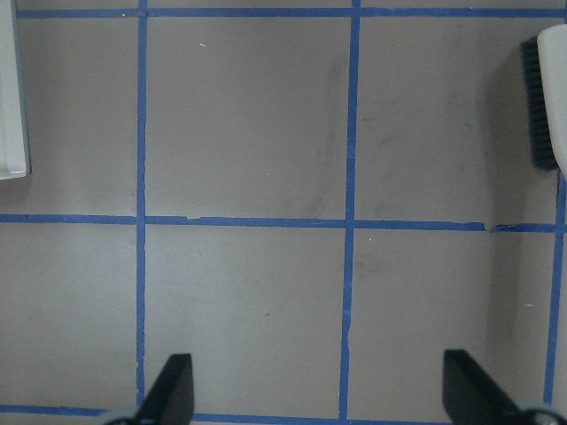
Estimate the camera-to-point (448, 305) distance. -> 475 millimetres
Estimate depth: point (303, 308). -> 482 millimetres
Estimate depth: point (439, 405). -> 482 millimetres
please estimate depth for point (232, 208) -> 478 millimetres
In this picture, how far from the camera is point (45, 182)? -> 485 millimetres
